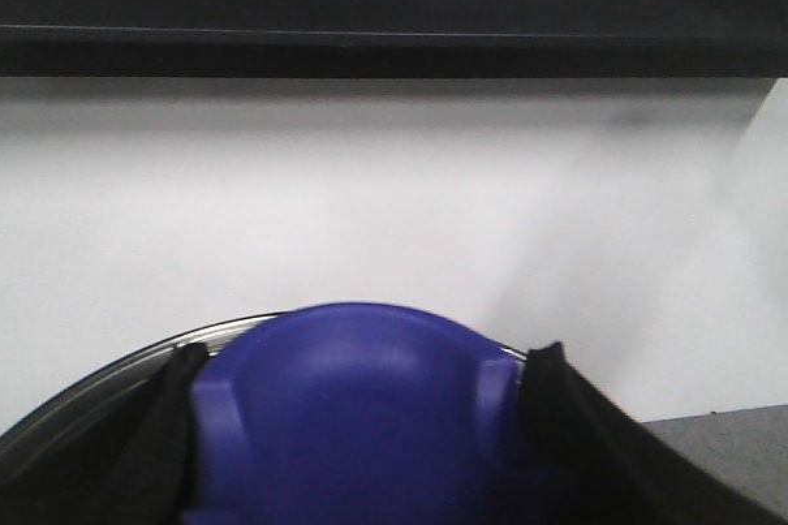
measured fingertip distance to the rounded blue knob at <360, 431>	0.009 m
